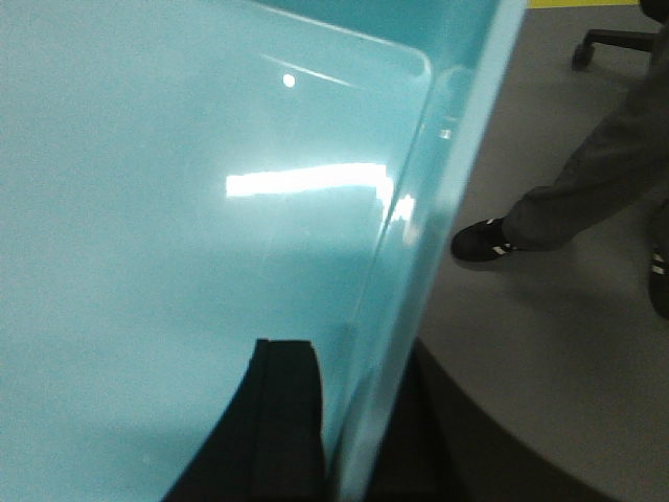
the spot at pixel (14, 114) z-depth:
0.188 m.
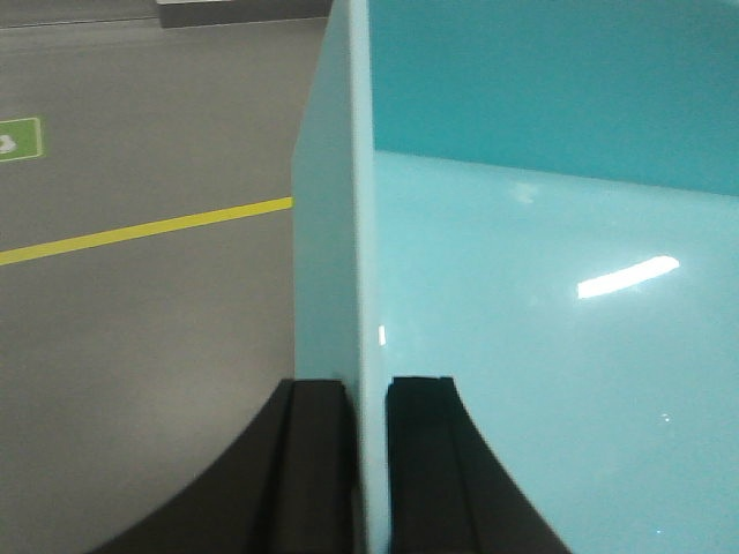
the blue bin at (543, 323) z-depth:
0.238 m.
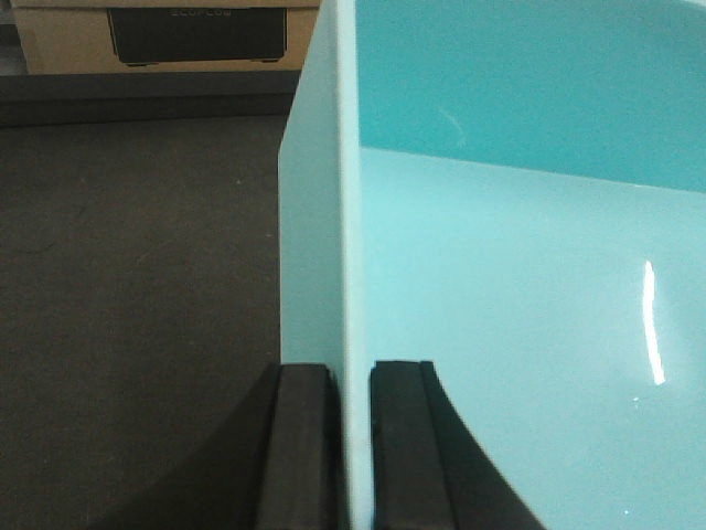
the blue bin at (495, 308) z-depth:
0.219 m.
